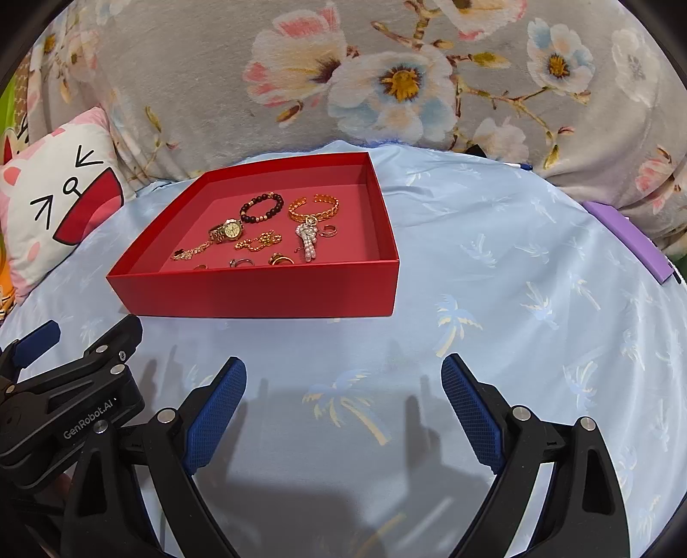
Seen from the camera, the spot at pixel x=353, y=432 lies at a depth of 12.6cm.
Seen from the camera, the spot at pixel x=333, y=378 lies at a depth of 15.2cm.
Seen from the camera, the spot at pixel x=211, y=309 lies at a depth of 18.2cm.
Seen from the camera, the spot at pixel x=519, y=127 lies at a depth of 34.9cm.
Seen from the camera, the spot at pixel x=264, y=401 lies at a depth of 14.0cm.
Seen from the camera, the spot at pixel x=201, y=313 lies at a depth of 18.5cm.
